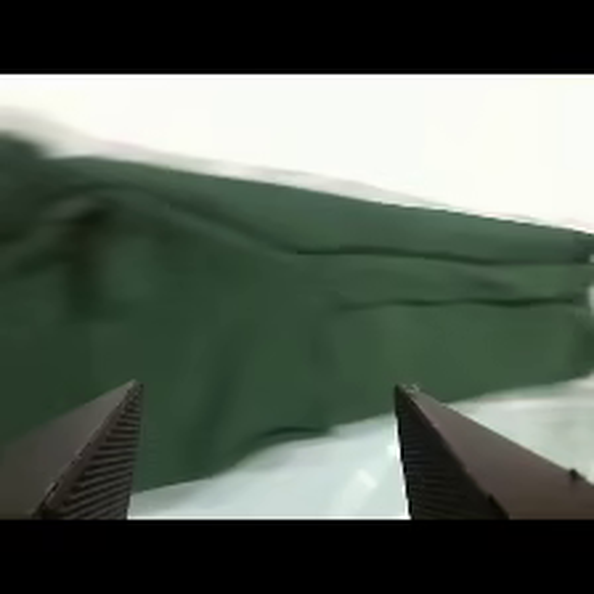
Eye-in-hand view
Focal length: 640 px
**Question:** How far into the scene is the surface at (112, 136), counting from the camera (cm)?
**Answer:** 35.0 cm

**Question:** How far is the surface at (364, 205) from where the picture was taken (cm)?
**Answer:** 45.1 cm

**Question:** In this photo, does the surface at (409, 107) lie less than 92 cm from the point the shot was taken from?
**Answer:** yes

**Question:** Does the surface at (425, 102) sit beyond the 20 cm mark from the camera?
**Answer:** yes

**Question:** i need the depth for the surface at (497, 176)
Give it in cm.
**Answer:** 58.2 cm

